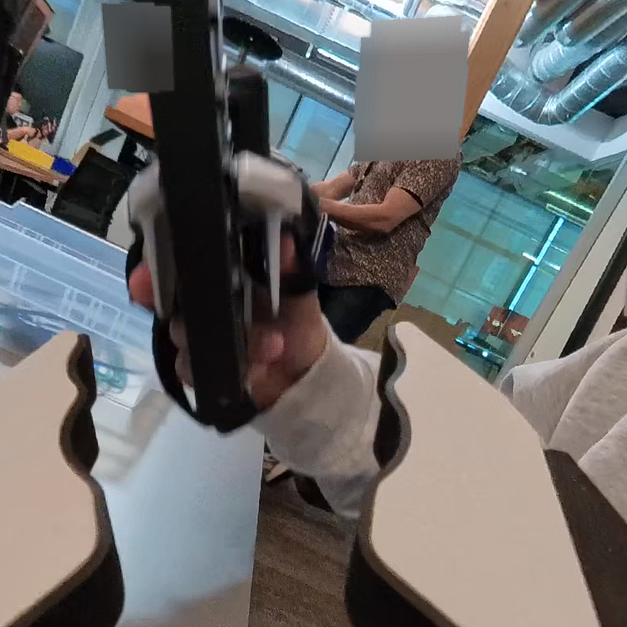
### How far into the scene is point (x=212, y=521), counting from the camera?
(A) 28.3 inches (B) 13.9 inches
B

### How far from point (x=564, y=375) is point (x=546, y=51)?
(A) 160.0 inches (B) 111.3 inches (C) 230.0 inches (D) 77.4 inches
A

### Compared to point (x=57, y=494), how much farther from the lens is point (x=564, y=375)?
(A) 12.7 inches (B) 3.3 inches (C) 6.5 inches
A

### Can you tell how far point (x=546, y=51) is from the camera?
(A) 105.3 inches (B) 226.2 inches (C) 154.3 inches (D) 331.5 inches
C

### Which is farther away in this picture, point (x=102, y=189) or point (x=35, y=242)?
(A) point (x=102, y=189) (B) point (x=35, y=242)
A

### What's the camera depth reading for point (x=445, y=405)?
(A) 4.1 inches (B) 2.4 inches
A

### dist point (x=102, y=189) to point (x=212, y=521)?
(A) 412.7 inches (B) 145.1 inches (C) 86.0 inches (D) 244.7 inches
B

